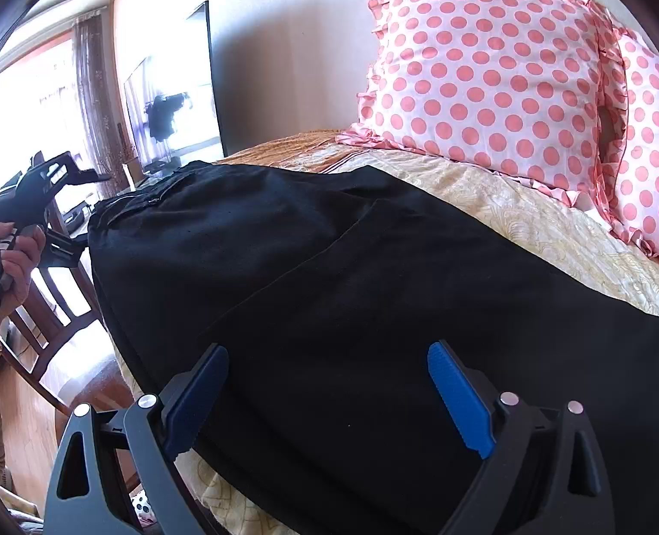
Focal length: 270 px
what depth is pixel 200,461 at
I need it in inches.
3.3 inches

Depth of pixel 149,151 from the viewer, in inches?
90.7 inches

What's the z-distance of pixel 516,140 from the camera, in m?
0.284 metres

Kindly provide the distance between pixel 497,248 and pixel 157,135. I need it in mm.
3513 millimetres

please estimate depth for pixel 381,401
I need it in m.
0.100 metres

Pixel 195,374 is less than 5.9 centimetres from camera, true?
no

